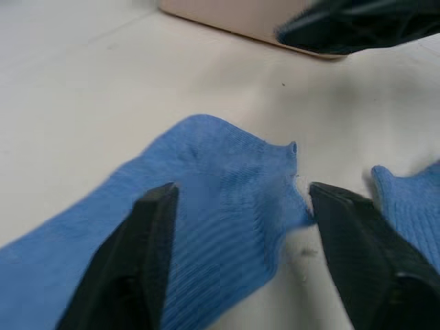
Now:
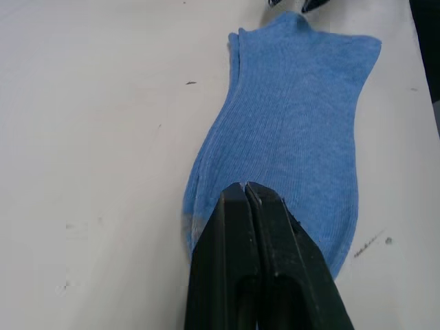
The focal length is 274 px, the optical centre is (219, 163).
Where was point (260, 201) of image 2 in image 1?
on the gripper
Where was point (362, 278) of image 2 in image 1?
out of view
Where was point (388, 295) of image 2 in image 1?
out of view
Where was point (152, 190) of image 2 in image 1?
out of view
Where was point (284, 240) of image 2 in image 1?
on the gripper
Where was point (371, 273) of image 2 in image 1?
out of view
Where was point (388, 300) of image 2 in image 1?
out of view
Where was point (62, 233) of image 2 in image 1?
out of view
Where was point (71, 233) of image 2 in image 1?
out of view
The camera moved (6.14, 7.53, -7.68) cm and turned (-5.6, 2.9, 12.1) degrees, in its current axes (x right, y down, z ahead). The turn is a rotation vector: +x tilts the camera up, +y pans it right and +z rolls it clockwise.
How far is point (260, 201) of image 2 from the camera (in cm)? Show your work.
Match in image 1: it moves with the camera, so can't triangulate
Depth ≈ 7.4 cm
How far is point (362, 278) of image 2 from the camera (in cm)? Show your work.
Match in image 1: out of view, so can't triangulate
Depth ≈ 11.5 cm
